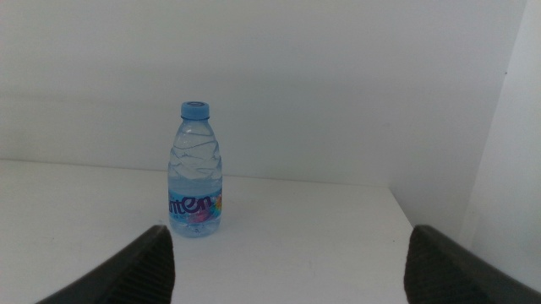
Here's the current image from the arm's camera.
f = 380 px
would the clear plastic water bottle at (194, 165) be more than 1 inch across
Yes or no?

Yes.

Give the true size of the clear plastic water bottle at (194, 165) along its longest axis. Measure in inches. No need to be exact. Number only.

6

